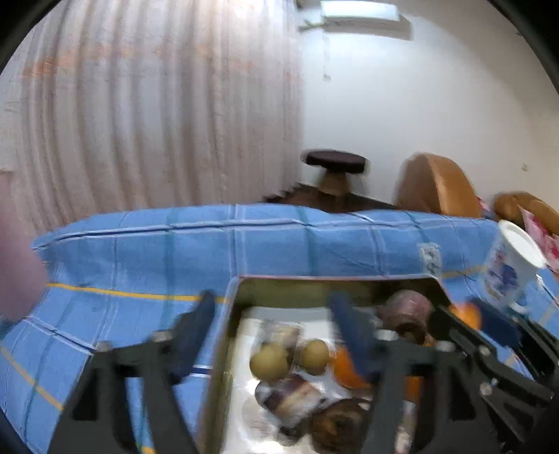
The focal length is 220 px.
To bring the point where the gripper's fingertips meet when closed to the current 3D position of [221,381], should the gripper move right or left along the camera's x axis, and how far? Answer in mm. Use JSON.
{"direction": "left", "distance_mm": 38}

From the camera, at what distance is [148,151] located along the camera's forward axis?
87.9 cm

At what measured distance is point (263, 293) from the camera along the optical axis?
18.6 centimetres

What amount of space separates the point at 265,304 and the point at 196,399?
109 mm

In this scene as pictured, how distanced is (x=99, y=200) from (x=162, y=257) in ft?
2.765

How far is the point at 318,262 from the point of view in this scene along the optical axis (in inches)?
8.40

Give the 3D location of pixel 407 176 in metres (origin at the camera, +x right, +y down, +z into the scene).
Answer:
(1.098, -0.511, 1.446)

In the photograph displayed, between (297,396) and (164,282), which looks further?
(164,282)

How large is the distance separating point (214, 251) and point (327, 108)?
232.9cm

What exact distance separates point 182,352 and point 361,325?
0.241ft

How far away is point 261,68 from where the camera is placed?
4.404 ft

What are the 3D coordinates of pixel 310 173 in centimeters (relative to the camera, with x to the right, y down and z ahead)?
(43.8, -77.4, 239.9)

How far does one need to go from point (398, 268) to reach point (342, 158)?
1.776m

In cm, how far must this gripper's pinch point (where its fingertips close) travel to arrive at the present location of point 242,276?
5.0

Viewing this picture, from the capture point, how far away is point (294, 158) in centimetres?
222.9

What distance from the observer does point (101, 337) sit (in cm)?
15.0

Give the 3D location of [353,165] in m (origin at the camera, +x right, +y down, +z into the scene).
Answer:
(0.687, -0.627, 1.661)

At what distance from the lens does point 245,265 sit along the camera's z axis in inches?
8.44

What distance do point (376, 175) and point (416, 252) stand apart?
2.236 metres

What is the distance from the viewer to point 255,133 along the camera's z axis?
5.195 feet

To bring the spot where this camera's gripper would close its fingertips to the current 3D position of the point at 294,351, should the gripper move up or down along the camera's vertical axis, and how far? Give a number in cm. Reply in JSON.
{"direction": "down", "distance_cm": 4.6}

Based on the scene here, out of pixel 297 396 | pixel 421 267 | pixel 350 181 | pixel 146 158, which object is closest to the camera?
pixel 297 396

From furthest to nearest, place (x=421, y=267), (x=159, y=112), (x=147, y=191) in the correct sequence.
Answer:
(x=147, y=191) → (x=159, y=112) → (x=421, y=267)

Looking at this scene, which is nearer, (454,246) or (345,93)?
(454,246)

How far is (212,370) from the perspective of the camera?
10.8cm

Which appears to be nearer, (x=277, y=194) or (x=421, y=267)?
(x=421, y=267)

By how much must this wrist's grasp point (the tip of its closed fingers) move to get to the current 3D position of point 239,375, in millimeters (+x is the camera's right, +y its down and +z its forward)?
(-26, 73, 11)
